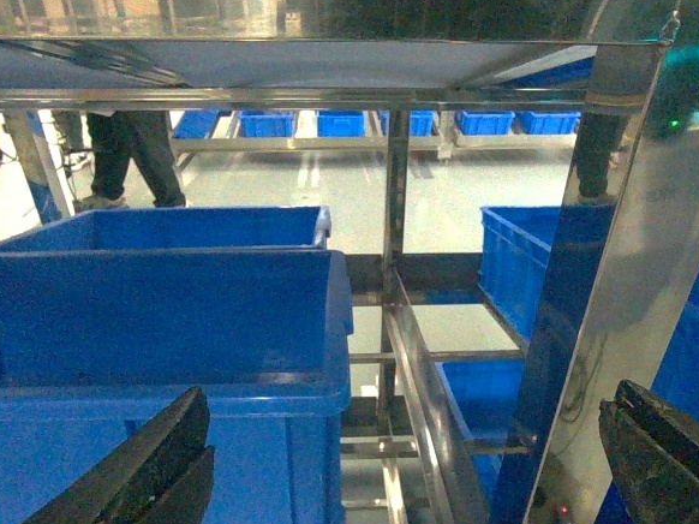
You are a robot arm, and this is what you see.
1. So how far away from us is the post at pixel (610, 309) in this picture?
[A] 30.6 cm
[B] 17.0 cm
[B] 17.0 cm
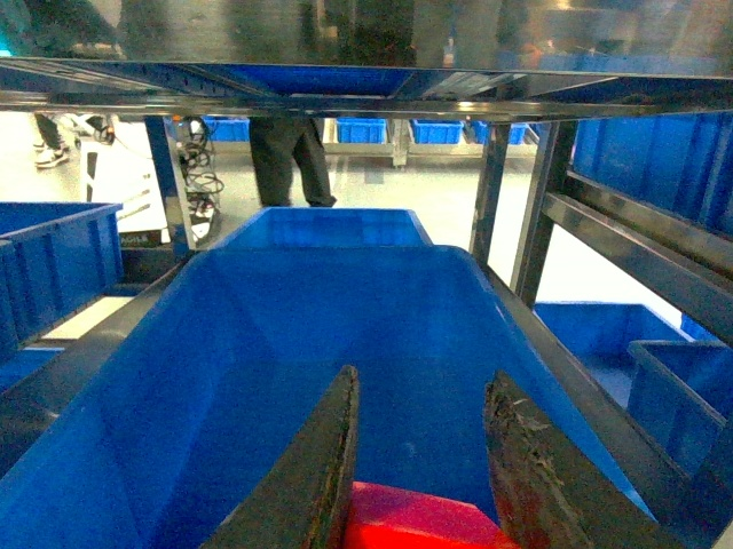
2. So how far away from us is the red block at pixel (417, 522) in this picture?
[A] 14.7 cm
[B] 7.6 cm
[B] 7.6 cm
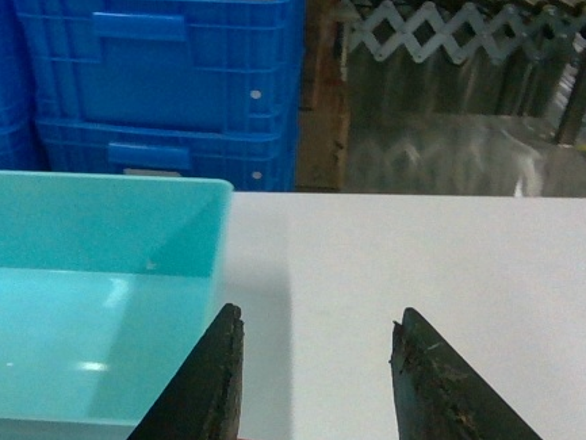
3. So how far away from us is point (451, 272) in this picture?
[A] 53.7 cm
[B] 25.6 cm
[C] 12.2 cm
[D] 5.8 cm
[A] 53.7 cm
